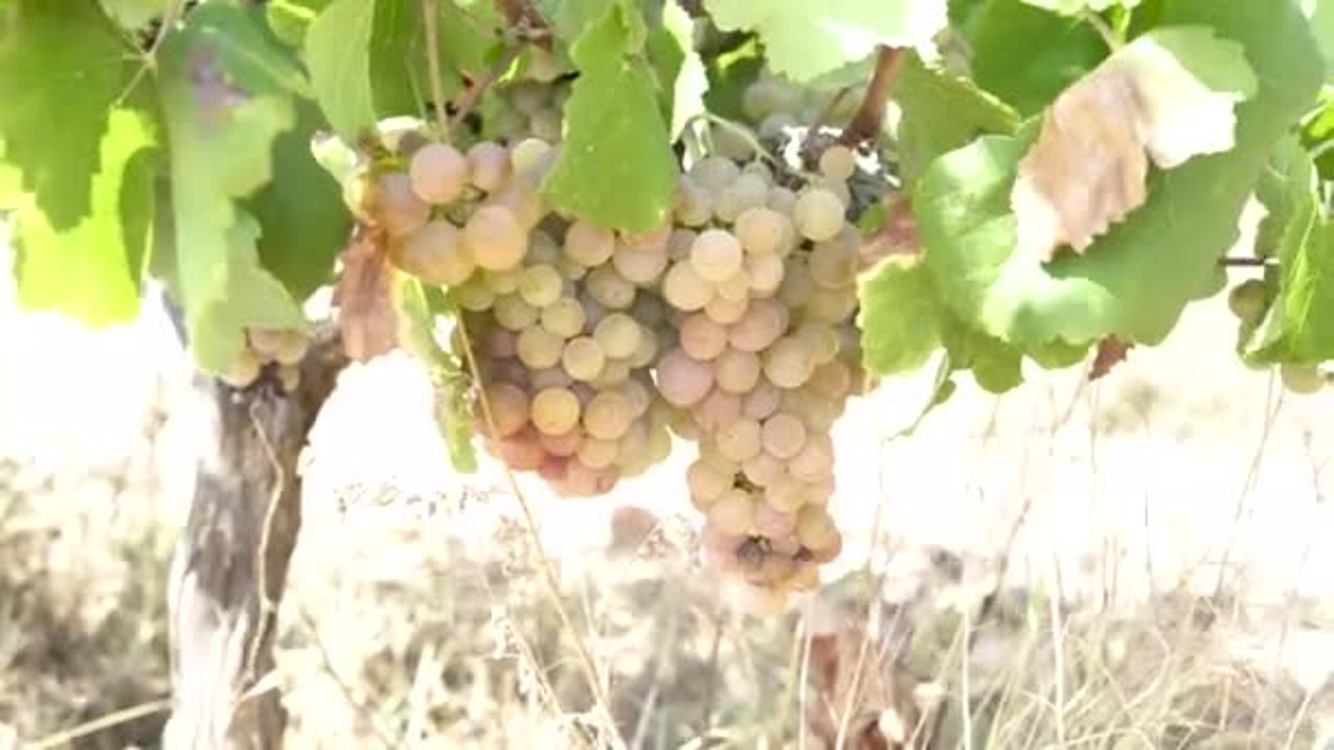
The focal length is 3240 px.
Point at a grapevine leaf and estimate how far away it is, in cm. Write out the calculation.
Location: (1120, 132)
Edge pixels: (1019, 229), (1234, 42)
Size in pixels = sqrt((1234 - 1019)^2 + (229 - 42)^2) = 285 px
Real size: about 8.1 cm
Depth = focal length * real size / size in pixels = 3240 * 8.1 / 285 = 92.1 cm
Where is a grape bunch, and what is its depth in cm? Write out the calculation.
Location: (650, 336)
Edge pixels: (365, 169), (830, 446)
Size in pixels = sqrt((830 - 365)^2 + (446 - 169)^2) = 541 px
Real size: about 17.0 cm
Depth = focal length * real size / size in pixels = 3240 * 17.0 / 541 = 101.8 cm
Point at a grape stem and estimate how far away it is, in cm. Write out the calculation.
Location: (874, 97)
Edge pixels: (852, 145), (896, 49)
Size in pixels = sqrt((896 - 852)^2 + (145 - 49)^2) = 106 px
Real size: about 3.4 cm
Depth = focal length * real size / size in pixels = 3240 * 3.4 / 106 = 103.9 cm
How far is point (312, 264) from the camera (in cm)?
99.3
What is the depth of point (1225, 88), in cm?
92.2
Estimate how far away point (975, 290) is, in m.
0.945
